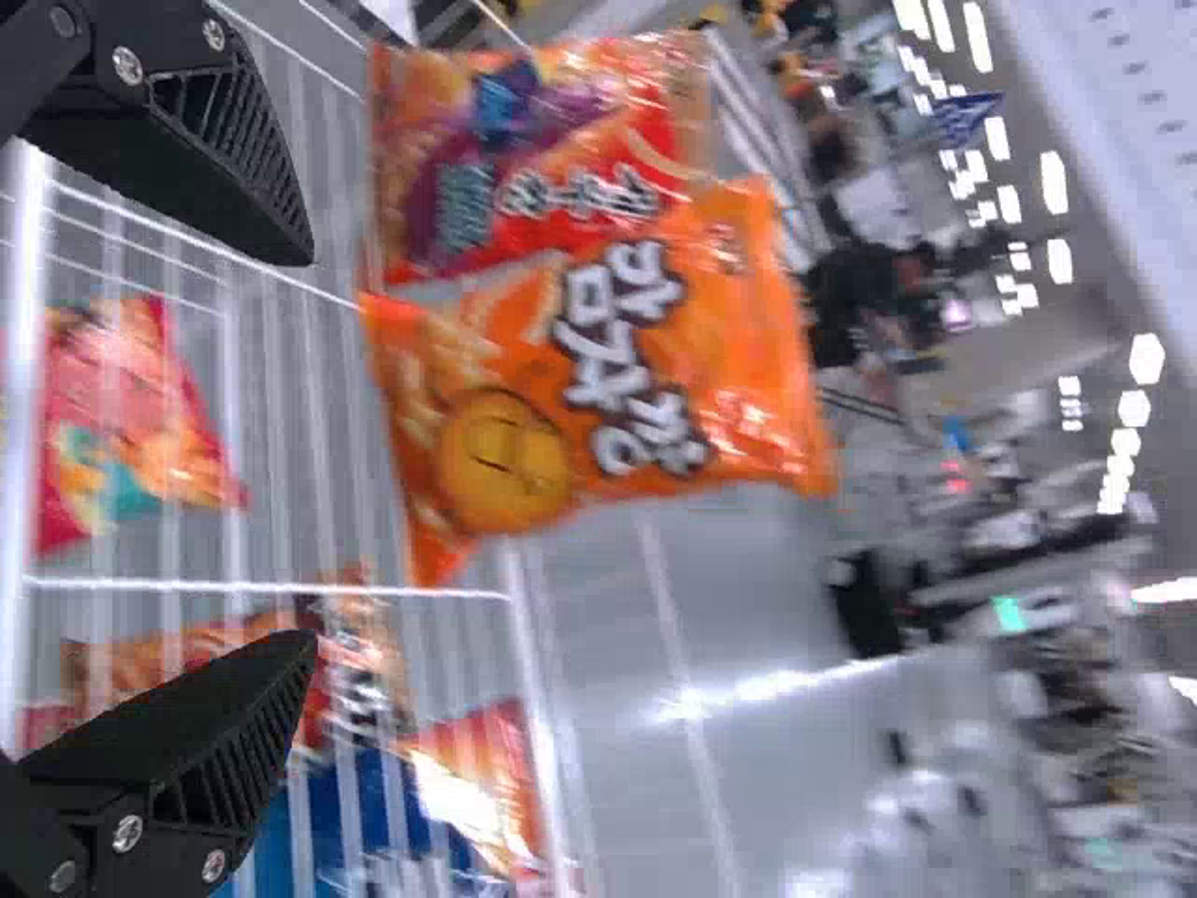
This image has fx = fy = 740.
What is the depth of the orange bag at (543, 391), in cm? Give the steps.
Real size ≈ 21.2 cm
Edges: (389, 427), (801, 333)
Size in the image = √((801 - 389)² + (427 - 333)²) = 423 px
Distance = focal length × real size / size in the image = 740 × 21.2 / 423 = 37.1 cm
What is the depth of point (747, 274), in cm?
35.6
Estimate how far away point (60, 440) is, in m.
0.465
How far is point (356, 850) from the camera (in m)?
0.360
